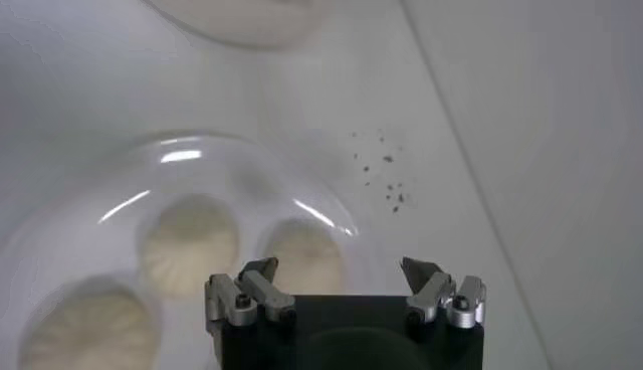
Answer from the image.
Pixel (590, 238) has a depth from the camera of 38.0 cm.
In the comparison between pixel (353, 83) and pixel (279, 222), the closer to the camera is pixel (279, 222).
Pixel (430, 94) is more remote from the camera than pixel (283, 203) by 18.1 cm.
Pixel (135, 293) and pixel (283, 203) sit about 15.6 cm from each other.
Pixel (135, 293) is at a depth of 27.3 cm.
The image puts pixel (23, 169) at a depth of 27.7 cm.
